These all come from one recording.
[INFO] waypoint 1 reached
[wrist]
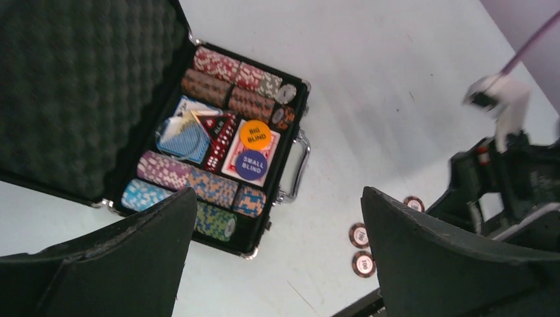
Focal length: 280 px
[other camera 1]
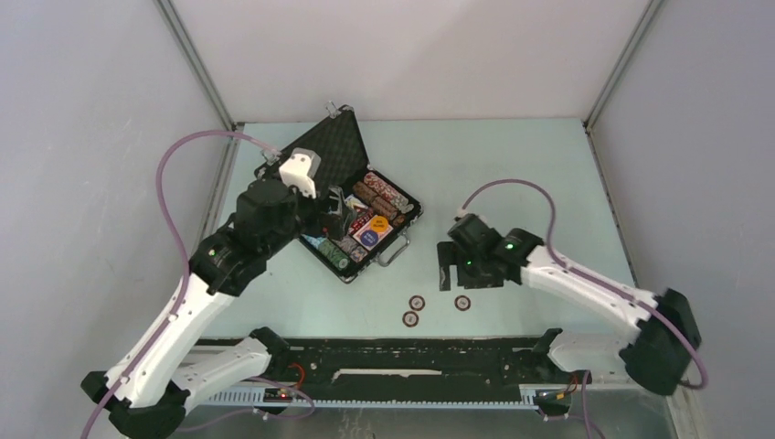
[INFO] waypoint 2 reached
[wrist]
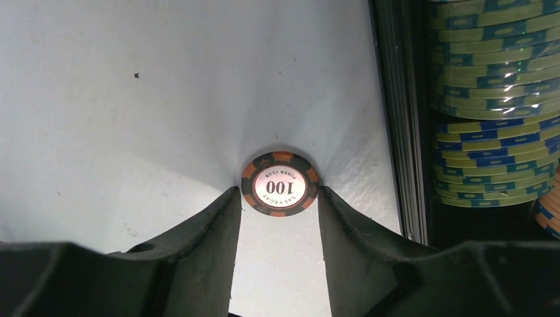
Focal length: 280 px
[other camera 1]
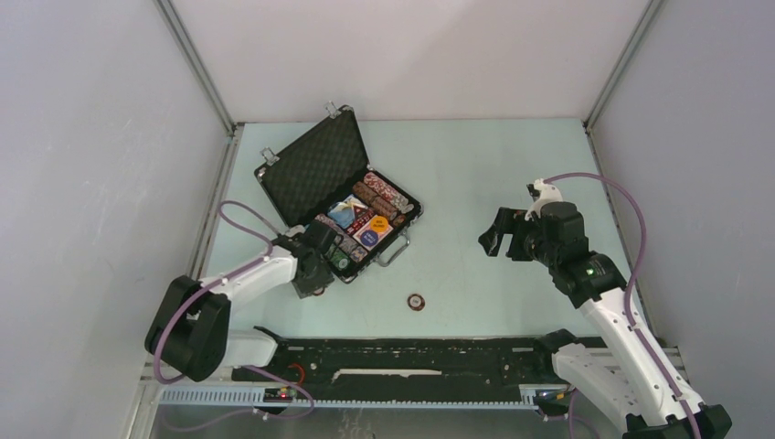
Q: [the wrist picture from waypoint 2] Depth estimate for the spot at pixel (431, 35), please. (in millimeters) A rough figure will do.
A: About 83 millimeters
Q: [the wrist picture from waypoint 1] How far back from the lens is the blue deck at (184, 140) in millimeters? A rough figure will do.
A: About 414 millimeters
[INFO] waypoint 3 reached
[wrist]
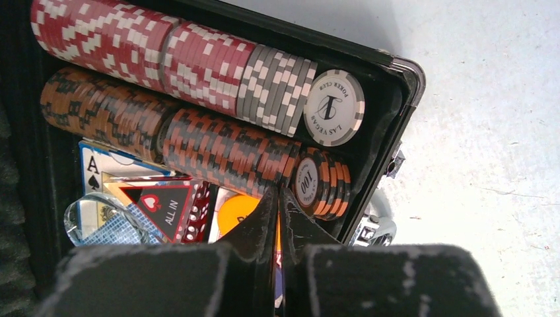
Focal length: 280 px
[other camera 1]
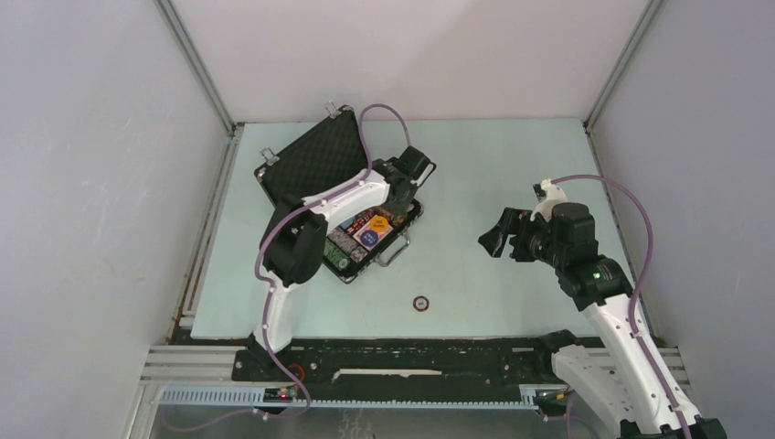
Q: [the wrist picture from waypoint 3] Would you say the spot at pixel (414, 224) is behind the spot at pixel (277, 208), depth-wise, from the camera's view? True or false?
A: True
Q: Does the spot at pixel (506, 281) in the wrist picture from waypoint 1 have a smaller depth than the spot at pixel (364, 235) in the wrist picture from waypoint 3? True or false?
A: True
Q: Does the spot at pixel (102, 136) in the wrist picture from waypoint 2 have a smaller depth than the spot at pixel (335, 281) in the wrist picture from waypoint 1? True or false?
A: True
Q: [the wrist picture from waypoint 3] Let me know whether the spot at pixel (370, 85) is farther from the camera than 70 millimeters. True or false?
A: True
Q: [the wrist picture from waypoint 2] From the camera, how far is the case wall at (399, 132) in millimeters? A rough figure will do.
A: About 106 millimeters
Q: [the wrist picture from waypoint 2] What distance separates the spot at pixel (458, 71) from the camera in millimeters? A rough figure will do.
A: About 82 millimeters
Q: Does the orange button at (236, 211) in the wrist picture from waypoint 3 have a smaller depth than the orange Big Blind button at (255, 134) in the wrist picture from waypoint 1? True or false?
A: True
